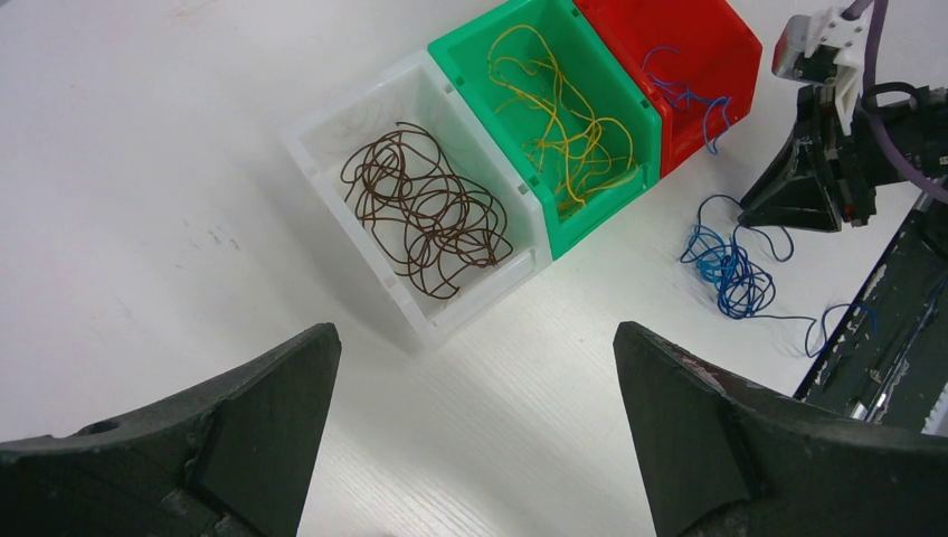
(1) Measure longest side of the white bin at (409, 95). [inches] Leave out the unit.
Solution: 7.1
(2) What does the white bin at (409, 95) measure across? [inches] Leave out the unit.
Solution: 4.7
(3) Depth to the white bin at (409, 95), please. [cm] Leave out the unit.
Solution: 37.1
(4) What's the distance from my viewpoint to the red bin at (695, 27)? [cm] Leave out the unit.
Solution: 42.2
